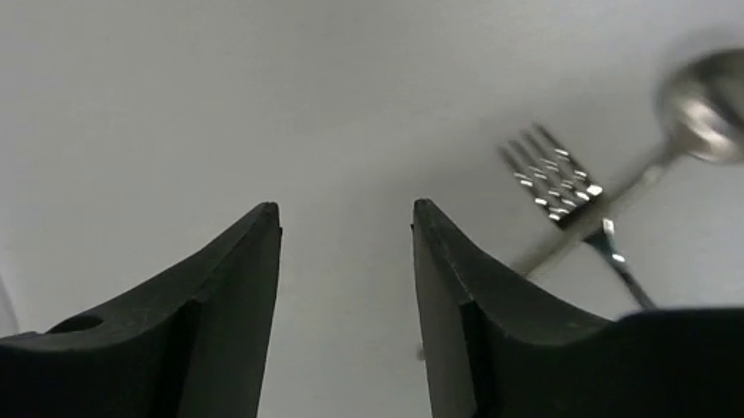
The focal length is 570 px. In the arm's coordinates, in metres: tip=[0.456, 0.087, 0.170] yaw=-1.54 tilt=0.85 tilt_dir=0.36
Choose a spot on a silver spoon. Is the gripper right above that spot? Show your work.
Silver spoon: pixel (734, 104)
Spot straight below the gripper: (455, 153)
Gap right in the image ≈ 0.118 m
Gap up in the image ≈ 0.023 m
Image right, in the arm's axes = (cos(yaw), sin(yaw)) = (cos(-1.54), sin(-1.54)) = (0.031, -1.000)
Image up, in the arm's axes = (-sin(yaw), cos(yaw)) = (1.000, 0.031)
Move = gap right · image right + gap up · image up = 0.118 · (0.031, -1.000) + 0.023 · (1.000, 0.031) = (0.027, -0.117) m
Target = tip + move = (0.456, 0.087) + (0.027, -0.117) = (0.483, -0.030) m
Distance to move = √(0.027² + (-0.117)²) = 0.120 m
Lined up (within 0.02 m)? 0.120 ≥ 0.02, so no
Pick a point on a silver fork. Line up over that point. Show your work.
Silver fork: pixel (560, 185)
Spot straight below the gripper: (455, 153)
Gap right in the image ≈ 0.049 m
Gap up in the image ≈ -0.014 m
Image right, in the arm's axes = (cos(yaw), sin(yaw)) = (cos(-1.54), sin(-1.54)) = (0.031, -1.000)
Image up, in the arm's axes = (-sin(yaw), cos(yaw)) = (1.000, 0.031)
Move = gap right · image right + gap up · image up = 0.049 · (0.031, -1.000) + (-0.014) · (1.000, 0.031) = (-0.012, -0.049) m
Target = tip + move = (0.456, 0.087) + (-0.012, -0.049) = (0.444, 0.038) m
Distance to move = √((-0.012)² + (-0.049)²) = 0.050 m
Lined up to begin with (within 0.02 m)? 0.050 ≥ 0.02, so no
